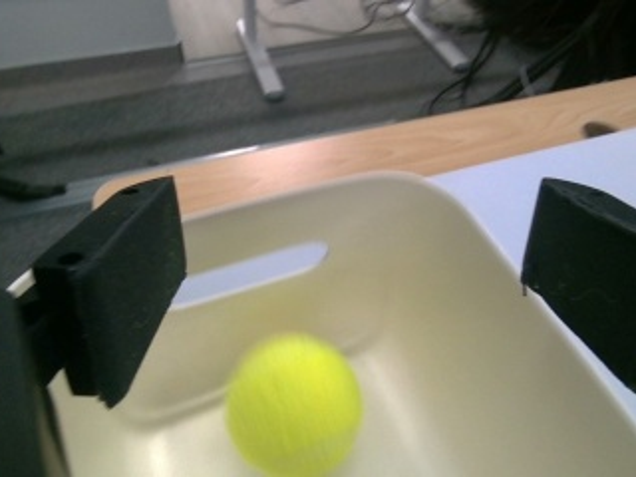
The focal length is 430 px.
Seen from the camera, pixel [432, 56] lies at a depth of 71.0 inches.
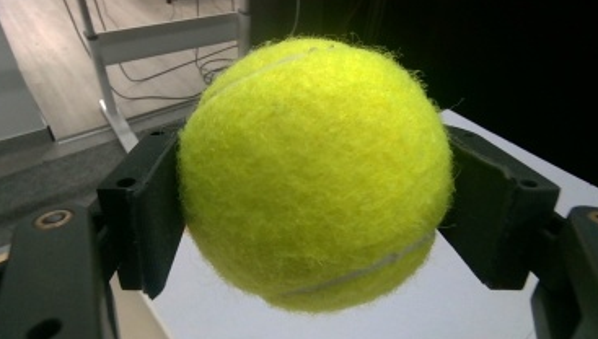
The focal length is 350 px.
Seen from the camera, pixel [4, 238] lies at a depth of 44.0 inches.
